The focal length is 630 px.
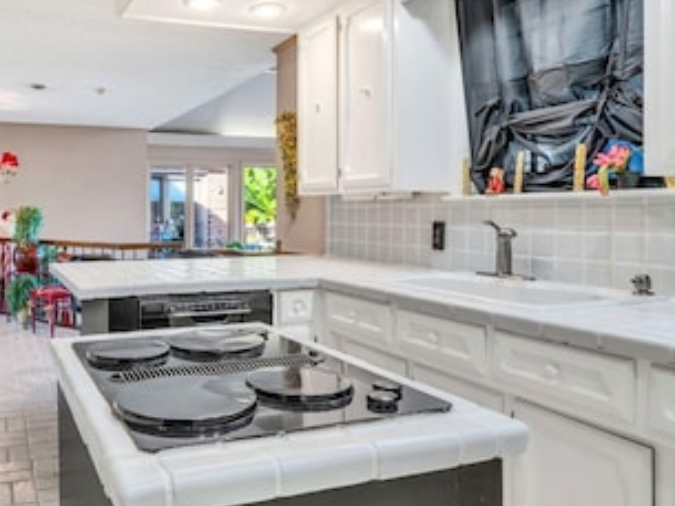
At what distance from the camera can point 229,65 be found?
5.17 meters

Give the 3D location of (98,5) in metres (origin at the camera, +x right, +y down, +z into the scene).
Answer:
(-1.43, -1.49, 3.49)

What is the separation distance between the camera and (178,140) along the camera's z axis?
984 centimetres

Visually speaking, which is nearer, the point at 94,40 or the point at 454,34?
the point at 454,34

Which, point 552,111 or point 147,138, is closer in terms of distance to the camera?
point 552,111

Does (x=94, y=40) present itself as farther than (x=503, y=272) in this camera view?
Yes

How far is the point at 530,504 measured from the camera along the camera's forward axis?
1.99 meters

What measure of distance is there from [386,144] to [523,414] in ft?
4.77

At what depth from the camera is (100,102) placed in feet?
22.0

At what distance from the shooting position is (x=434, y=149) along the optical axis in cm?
309

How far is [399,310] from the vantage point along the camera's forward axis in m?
2.42

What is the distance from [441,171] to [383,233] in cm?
56

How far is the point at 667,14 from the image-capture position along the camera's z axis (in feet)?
6.37

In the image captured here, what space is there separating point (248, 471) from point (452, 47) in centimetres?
273

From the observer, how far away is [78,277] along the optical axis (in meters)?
2.51

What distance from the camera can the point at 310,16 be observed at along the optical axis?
3493 millimetres

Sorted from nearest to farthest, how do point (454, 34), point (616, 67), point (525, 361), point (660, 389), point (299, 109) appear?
point (660, 389)
point (525, 361)
point (616, 67)
point (454, 34)
point (299, 109)

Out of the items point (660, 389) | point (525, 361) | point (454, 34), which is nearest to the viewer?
point (660, 389)

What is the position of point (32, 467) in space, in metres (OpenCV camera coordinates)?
(-1.46, 1.04, 2.85)

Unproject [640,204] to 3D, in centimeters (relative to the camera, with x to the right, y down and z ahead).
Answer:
(95, -17, 235)

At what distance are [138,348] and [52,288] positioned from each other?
5.25 metres

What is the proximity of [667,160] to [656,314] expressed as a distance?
428 mm

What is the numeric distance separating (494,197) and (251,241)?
8111mm
